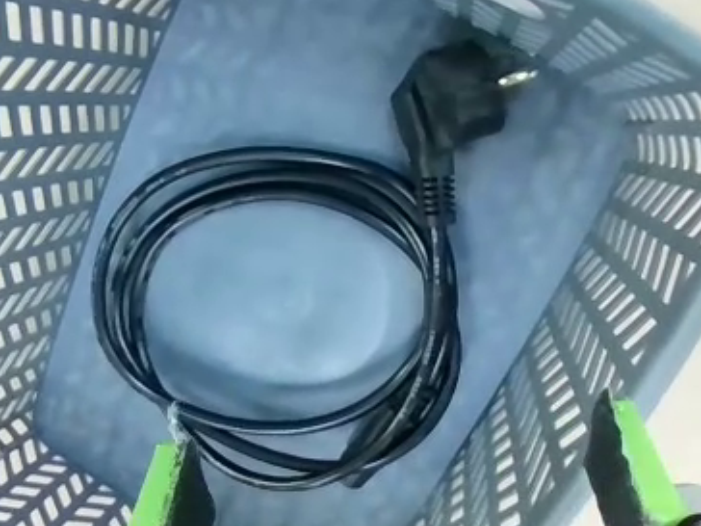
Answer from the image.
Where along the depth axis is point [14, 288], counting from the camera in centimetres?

27.7 cm.

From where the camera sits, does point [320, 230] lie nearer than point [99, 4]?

No.

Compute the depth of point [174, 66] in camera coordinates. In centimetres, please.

29.3 cm.

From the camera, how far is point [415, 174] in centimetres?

25.9 cm.

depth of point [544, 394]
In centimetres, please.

23.8 cm.

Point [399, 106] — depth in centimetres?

25.7 cm.

